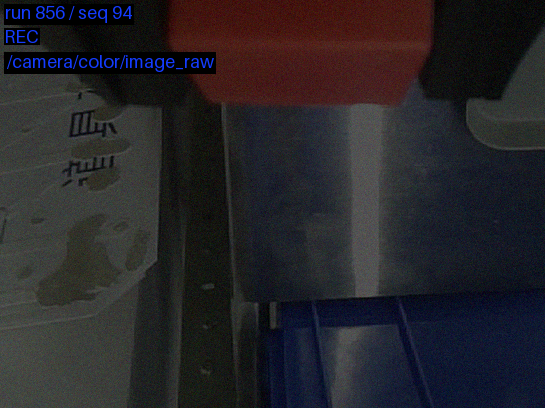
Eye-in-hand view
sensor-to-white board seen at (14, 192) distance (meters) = 0.919
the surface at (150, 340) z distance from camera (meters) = 0.829
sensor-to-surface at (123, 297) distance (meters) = 0.819
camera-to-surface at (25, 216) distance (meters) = 0.886
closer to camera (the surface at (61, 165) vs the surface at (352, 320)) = surface at (352, 320)
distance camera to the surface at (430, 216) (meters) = 0.488
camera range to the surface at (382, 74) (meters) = 0.099
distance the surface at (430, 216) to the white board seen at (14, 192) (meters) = 0.606
